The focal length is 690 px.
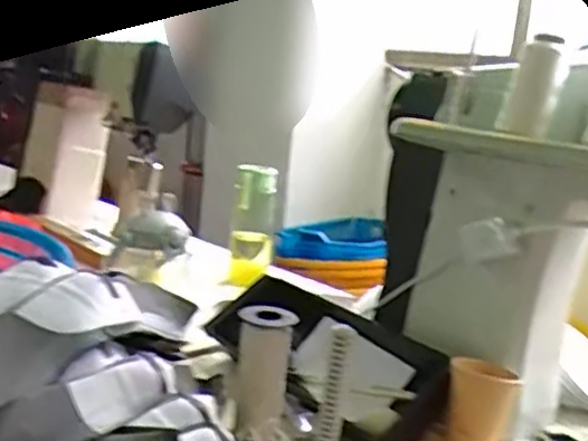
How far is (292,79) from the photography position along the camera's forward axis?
5.643 feet

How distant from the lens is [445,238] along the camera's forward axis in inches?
30.79

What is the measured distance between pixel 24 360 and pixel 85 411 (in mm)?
59

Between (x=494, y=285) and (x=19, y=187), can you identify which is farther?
(x=19, y=187)

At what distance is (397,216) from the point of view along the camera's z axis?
0.814 metres

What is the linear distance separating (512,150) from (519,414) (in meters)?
0.280

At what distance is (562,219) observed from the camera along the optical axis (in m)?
0.731

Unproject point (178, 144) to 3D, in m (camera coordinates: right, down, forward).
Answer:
(-0.307, -0.202, 1.852)

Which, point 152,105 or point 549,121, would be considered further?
point 152,105

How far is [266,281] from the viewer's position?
35.56 inches

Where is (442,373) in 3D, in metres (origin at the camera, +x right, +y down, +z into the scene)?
(0.150, 0.155, 0.699)

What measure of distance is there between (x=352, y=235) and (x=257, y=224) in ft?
2.845

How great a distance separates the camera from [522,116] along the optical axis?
666 millimetres

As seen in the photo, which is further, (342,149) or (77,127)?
(342,149)

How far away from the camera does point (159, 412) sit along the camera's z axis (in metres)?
0.536

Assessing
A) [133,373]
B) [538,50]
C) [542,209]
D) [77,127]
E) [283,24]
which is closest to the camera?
[133,373]

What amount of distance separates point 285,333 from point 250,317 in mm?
39

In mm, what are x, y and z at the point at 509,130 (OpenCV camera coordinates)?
(210, -88, 674)

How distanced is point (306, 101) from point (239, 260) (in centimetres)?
73.3

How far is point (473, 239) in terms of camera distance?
28.69 inches

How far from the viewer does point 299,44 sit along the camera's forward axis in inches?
66.25

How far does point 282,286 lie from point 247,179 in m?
0.250

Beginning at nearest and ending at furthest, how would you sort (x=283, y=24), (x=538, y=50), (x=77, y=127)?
1. (x=538, y=50)
2. (x=77, y=127)
3. (x=283, y=24)
